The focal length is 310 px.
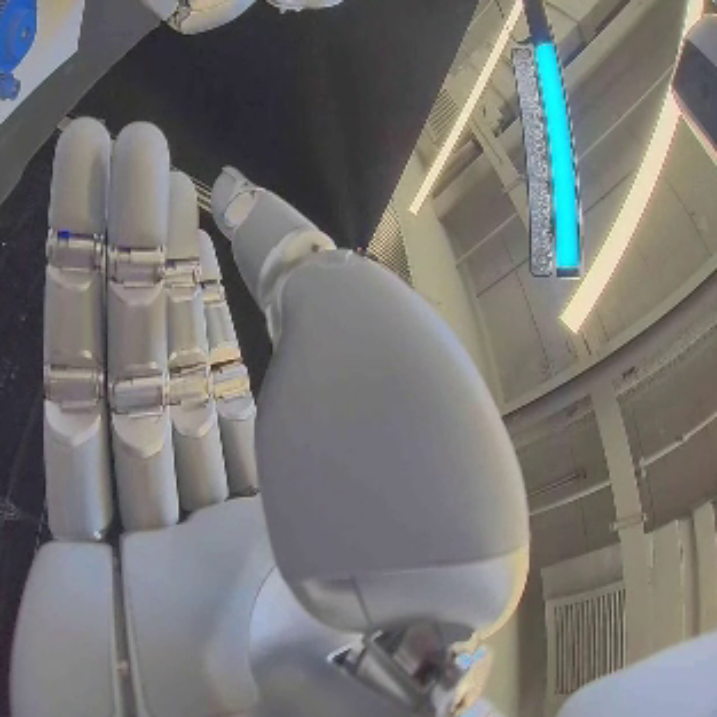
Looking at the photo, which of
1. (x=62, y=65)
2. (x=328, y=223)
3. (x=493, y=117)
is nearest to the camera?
(x=62, y=65)

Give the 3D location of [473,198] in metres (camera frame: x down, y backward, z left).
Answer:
(-1.270, -2.973, -1.236)

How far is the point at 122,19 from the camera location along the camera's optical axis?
0.272 m

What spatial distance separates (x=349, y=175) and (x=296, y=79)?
413 mm

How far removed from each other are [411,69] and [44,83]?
132.0 cm

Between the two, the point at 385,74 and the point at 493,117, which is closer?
the point at 385,74

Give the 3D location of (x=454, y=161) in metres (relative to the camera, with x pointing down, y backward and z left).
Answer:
(-1.635, -3.027, -1.107)

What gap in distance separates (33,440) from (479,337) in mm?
3027

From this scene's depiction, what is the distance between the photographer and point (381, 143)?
1.228 meters

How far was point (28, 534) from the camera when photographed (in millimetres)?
393

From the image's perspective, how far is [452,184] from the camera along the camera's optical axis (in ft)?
10.025

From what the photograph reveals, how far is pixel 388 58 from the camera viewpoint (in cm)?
101.5

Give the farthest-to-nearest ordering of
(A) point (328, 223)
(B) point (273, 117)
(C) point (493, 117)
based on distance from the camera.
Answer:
(C) point (493, 117)
(A) point (328, 223)
(B) point (273, 117)

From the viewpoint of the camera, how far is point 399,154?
1304 millimetres

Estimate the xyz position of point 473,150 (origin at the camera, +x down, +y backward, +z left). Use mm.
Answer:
(-1711, -2953, -1310)

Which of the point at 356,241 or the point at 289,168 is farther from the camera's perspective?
the point at 356,241

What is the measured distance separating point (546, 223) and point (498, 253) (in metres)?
2.577

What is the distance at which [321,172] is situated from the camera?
3.871 feet

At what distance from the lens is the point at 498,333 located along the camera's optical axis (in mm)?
2759

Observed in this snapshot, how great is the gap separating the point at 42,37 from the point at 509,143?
358.4 centimetres

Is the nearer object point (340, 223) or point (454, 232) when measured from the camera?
point (340, 223)

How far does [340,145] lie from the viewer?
114.6 centimetres

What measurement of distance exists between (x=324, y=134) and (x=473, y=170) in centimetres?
250.1
